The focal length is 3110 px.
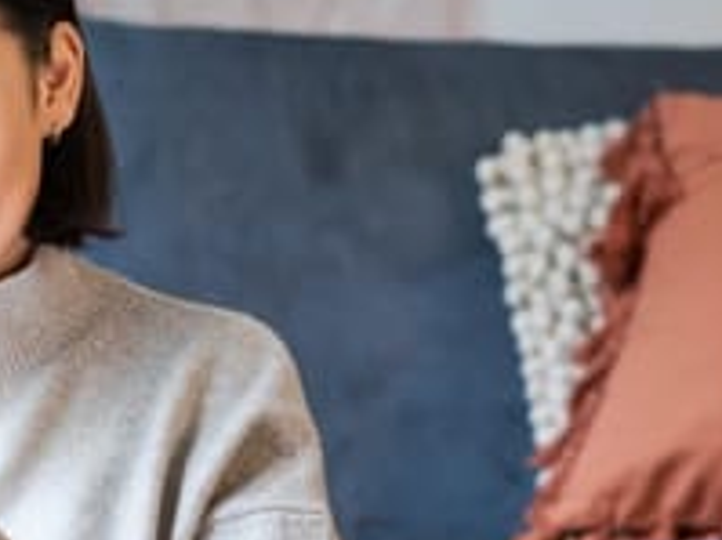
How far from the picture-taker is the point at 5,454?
4.26 feet

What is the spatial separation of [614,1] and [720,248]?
59 cm

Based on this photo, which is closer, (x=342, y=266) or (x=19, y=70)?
(x=19, y=70)

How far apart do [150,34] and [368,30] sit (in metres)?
0.43

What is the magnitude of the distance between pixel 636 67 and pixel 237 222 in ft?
1.27

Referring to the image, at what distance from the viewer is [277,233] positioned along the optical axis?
2317 mm

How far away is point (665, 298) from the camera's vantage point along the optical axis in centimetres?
227

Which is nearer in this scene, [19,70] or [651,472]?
[19,70]

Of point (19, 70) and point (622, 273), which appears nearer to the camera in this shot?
point (19, 70)

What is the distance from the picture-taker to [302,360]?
2292 millimetres

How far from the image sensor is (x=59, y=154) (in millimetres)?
1336

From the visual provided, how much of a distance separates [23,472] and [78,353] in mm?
58

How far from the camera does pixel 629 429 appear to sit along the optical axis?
7.26 ft

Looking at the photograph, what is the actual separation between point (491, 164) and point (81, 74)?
3.56ft

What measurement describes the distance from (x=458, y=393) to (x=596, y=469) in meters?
0.16

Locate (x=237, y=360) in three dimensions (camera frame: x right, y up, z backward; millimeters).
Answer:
(-52, -38, -1326)

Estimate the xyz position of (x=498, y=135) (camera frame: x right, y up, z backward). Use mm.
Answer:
(107, 104, -2406)

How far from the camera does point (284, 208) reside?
2.33 meters

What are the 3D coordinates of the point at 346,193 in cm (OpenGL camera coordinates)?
(-1, 6, -235)

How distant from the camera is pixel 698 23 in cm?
284

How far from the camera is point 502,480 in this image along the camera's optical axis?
2316 mm
